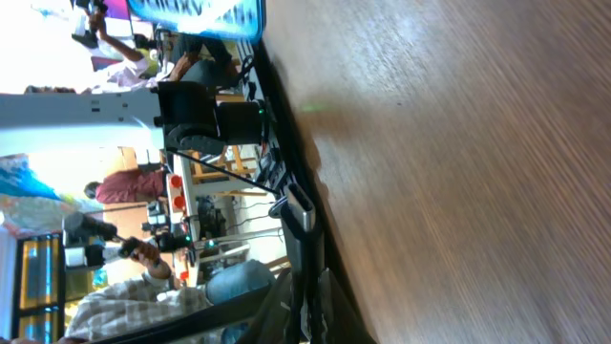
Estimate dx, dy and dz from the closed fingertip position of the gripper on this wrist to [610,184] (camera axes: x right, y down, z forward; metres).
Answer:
(0.144, -0.029, 0.048)

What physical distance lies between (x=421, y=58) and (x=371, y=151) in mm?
93

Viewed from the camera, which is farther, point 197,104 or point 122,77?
point 122,77

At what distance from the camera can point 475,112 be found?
0.648 ft

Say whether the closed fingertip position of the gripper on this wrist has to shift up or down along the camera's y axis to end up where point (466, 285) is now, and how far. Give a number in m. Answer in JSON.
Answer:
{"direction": "down", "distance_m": 0.045}

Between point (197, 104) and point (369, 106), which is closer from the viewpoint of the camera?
point (369, 106)

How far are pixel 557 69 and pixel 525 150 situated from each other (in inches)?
1.73

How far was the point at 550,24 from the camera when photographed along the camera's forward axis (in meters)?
0.16

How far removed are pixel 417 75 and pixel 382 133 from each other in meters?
0.06

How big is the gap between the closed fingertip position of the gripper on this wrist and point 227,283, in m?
1.35

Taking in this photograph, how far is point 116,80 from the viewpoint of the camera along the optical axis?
5.900ft

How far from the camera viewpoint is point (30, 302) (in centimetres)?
334.4

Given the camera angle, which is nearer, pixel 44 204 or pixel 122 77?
pixel 122 77

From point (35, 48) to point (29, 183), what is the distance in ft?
5.63

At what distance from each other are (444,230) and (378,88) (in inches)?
5.21

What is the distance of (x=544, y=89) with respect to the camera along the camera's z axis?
16.2 centimetres

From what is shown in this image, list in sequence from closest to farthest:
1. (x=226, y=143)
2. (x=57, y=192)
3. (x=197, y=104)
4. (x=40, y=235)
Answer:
1. (x=197, y=104)
2. (x=226, y=143)
3. (x=57, y=192)
4. (x=40, y=235)

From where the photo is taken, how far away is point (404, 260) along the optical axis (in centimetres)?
26.9

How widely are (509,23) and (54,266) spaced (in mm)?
4678

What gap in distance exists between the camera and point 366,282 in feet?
1.05

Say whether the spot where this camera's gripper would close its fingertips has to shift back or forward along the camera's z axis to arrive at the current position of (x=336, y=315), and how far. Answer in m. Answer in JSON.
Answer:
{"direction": "back", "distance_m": 0.030}

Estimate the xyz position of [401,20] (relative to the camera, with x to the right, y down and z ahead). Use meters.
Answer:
(0.078, -0.120, 0.245)

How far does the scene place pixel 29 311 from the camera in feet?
10.87

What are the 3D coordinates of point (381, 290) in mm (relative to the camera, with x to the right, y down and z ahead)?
(76, 116, 300)

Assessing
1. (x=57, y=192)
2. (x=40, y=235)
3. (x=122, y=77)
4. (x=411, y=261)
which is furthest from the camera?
(x=40, y=235)

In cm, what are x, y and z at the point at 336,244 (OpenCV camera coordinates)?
(4.0, 8.6, 36.6)

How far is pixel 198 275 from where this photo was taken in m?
1.51
